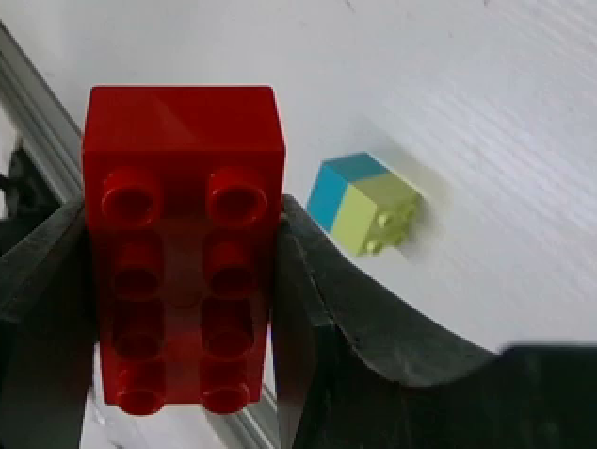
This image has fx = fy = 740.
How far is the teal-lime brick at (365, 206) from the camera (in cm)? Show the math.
Actual size ≈ 5.4 cm
Edge pixels: (323, 164), (402, 243)
Apparent size = √((402 - 323)² + (243 - 164)²) = 112 px
Depth = focal length × actual size / apparent size = 740 × 5.4 / 112 = 35.7 cm
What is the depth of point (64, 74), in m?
0.64
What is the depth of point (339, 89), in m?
0.39
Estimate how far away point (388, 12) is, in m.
0.36
